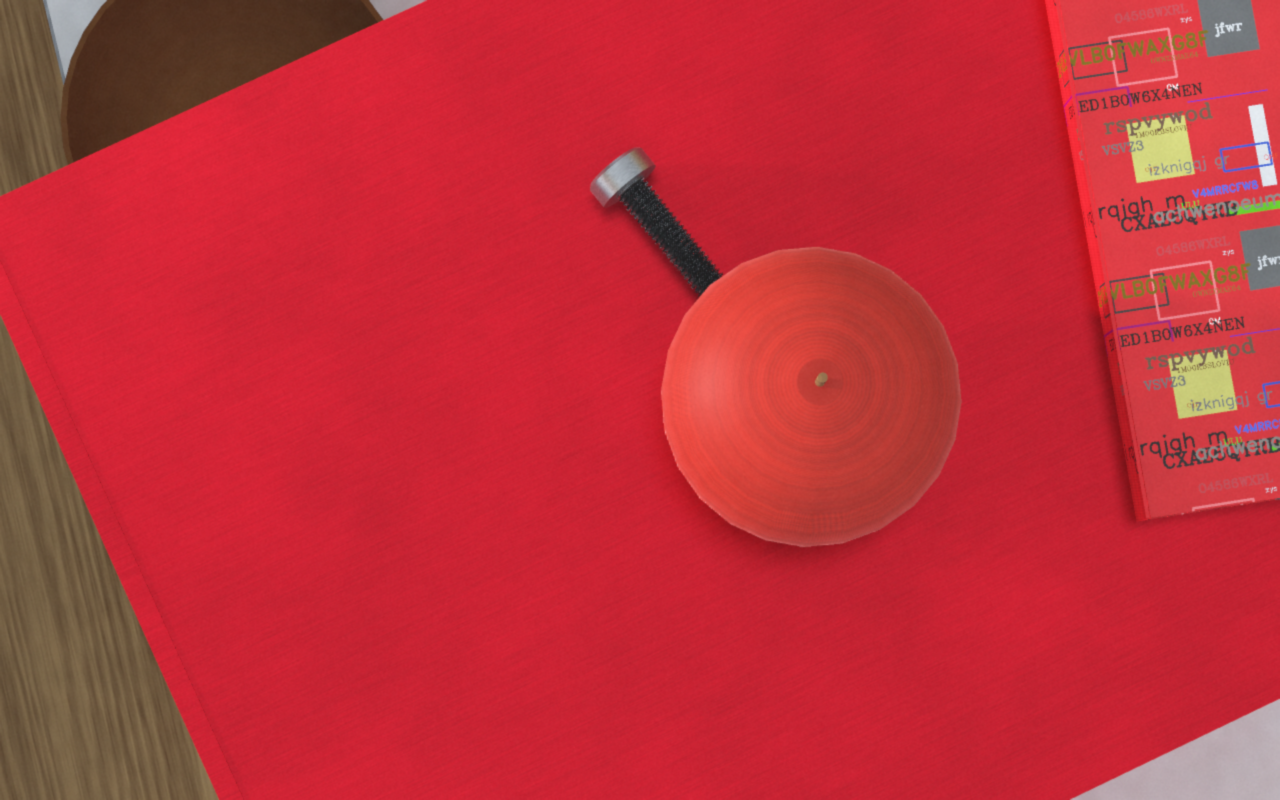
camera-to-spot at (120,67) minus camera-to-bolt at (653,215)?
a) 285 millimetres b) 567 millimetres c) 1127 millimetres
b
Let me know whether the spot at (206,632) is farther from the camera than 600 millimetres.
a) No b) Yes
b
What distance separates the spot at (270,17) from the camera?
a) 622 millimetres b) 294 millimetres c) 1316 millimetres
c
how far between the spot at (206,632) and the bolt at (653,215)
a) 173 millimetres b) 344 millimetres c) 87 millimetres
a
Find the real distance, not the image one, between the spot at (1063,744) and the spot at (573,193).
a) 103 millimetres b) 209 millimetres
b
